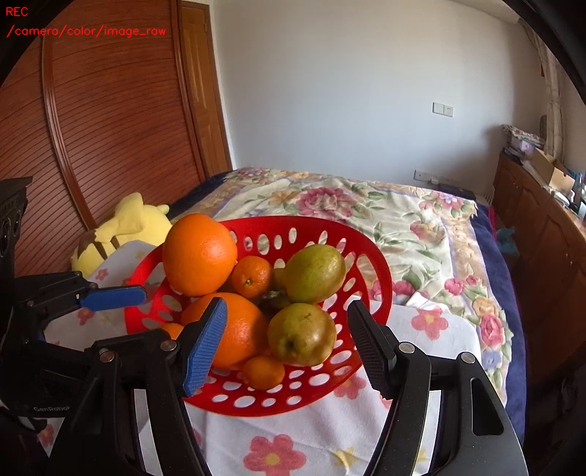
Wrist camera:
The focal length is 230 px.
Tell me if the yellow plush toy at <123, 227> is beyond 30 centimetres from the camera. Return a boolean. true
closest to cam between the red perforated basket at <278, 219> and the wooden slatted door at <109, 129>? the red perforated basket
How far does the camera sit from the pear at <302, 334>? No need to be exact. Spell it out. sixteen centimetres
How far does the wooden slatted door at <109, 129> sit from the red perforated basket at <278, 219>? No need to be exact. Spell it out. eighty-six centimetres
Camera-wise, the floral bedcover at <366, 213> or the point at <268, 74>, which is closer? the floral bedcover at <366, 213>
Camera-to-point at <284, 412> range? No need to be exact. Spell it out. eleven centimetres
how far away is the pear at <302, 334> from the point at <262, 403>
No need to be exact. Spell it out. six centimetres
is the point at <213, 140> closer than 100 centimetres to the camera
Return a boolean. false
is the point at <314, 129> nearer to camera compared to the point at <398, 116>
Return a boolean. false
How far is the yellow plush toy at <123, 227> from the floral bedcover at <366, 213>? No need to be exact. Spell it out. ninety-one centimetres
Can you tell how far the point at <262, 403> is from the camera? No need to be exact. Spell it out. thirteen centimetres
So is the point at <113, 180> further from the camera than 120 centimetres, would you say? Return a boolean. false
